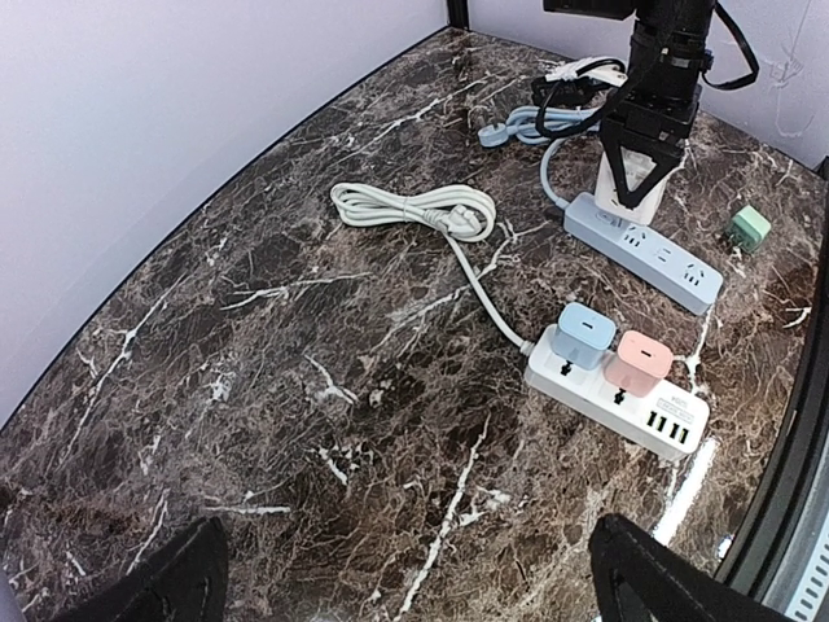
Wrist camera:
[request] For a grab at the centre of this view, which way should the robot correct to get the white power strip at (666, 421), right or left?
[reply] Right.
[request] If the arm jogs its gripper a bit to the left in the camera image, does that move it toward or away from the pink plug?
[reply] Away from.
